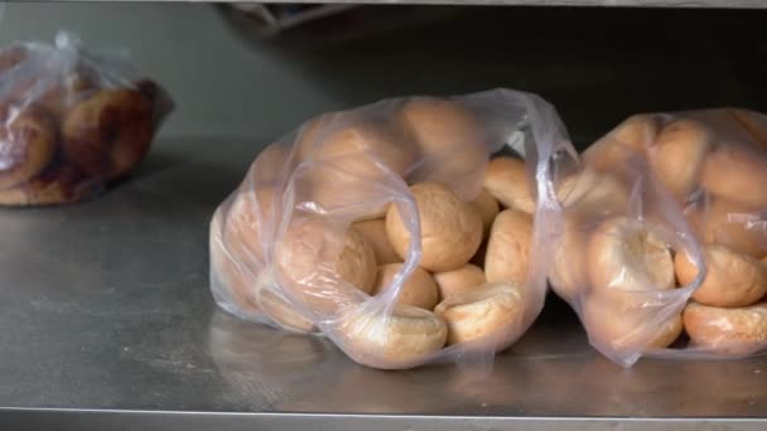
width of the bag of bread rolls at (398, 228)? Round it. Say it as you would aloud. Thirty centimetres
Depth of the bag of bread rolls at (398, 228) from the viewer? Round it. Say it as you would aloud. One hundred twenty-four centimetres
